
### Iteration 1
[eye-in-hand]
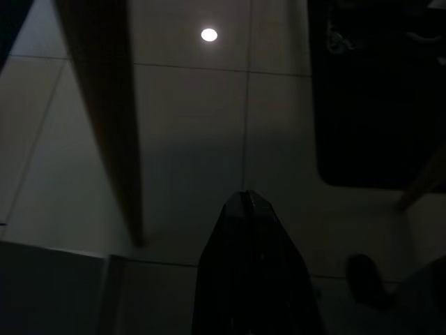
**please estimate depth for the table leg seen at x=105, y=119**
284mm

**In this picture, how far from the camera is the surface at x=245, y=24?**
947mm

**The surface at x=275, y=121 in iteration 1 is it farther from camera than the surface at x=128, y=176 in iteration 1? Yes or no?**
Yes


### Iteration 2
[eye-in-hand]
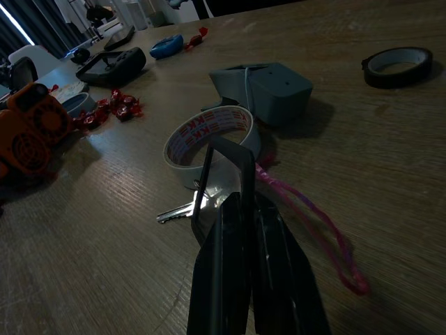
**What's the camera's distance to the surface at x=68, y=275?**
212mm

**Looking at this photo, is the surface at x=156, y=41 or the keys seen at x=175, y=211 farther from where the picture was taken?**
The surface at x=156, y=41

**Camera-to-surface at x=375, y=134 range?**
201mm

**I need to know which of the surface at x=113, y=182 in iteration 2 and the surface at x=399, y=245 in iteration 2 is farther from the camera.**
The surface at x=113, y=182 in iteration 2

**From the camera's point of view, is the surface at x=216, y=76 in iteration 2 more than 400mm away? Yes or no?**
No

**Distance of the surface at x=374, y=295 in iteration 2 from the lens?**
128mm

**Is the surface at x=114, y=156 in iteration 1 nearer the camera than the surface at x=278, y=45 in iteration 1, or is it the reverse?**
The surface at x=114, y=156 in iteration 1

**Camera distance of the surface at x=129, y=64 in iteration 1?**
253mm

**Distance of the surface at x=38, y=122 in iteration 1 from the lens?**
811mm

